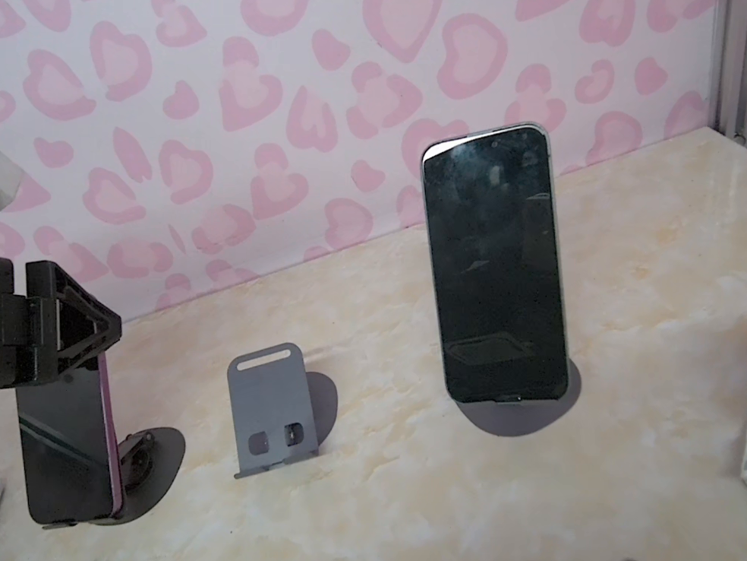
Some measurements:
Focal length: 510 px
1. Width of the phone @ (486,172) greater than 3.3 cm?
Yes
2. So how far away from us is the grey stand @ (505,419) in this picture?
Approximately 33.5 cm
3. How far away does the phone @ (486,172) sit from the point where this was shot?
Approximately 28.5 cm
